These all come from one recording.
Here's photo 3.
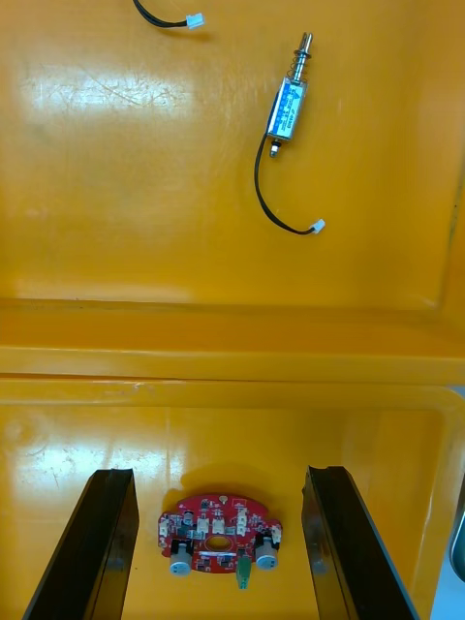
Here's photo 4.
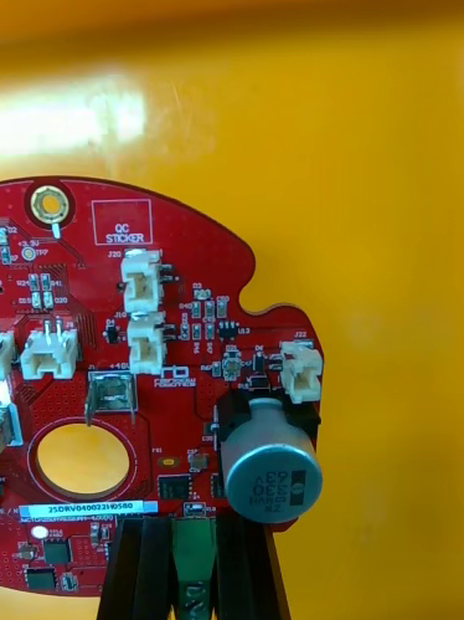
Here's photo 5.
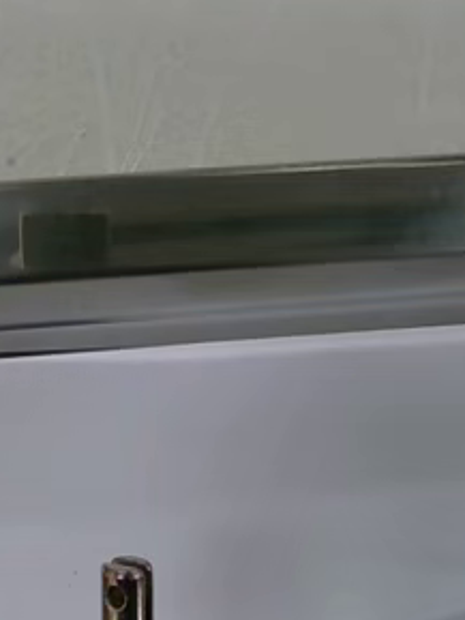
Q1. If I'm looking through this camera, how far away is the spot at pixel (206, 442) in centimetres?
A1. 13.5

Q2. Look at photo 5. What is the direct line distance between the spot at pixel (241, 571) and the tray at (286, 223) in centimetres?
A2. 6.0

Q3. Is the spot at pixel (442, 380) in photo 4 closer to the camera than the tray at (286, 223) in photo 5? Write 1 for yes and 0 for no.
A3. 0

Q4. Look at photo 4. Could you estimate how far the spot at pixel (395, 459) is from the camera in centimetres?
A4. 18.6

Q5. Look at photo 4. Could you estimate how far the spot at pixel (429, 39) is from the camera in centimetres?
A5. 15.4

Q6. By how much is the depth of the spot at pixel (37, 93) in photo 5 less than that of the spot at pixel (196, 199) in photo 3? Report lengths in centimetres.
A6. 9.3

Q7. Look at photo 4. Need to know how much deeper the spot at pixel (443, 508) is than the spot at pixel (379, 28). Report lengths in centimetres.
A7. 4.3

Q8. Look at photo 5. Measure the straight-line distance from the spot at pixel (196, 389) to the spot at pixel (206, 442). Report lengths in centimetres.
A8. 0.9

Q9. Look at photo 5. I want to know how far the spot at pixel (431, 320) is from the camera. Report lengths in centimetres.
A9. 14.2

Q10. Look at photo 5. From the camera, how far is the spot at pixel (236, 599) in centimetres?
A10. 13.6

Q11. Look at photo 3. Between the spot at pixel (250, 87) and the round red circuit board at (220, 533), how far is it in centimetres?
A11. 29.7

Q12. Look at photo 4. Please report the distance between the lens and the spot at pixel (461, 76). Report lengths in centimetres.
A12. 15.8

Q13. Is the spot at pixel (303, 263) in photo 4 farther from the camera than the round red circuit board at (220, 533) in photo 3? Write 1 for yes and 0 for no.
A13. 0

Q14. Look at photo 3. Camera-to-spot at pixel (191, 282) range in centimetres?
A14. 23.9

